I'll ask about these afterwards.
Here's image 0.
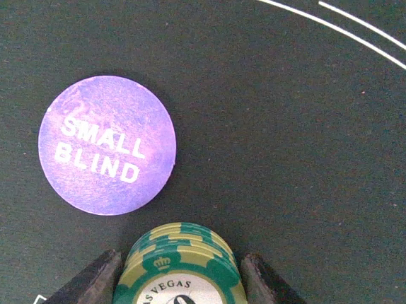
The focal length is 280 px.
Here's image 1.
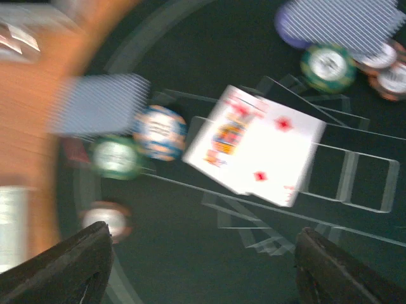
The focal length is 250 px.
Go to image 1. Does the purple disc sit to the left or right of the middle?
right

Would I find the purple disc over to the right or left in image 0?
left

